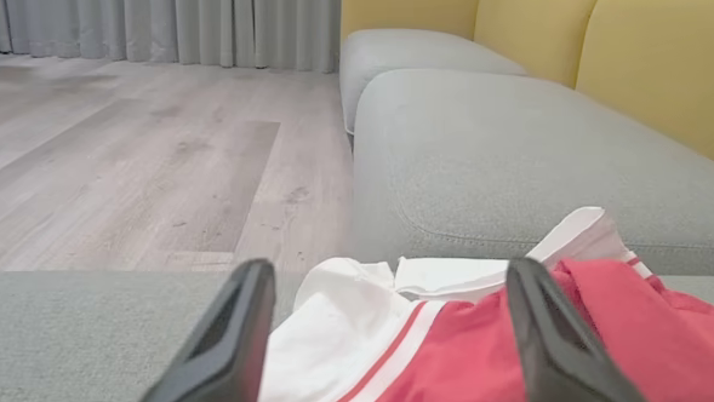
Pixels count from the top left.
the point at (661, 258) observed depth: 0.62 metres.
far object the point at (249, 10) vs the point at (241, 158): The point at (249, 10).
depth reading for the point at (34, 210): 1.45 metres.
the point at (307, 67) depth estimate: 3.65 metres.
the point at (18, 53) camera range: 3.53 metres.
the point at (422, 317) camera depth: 0.31 metres.
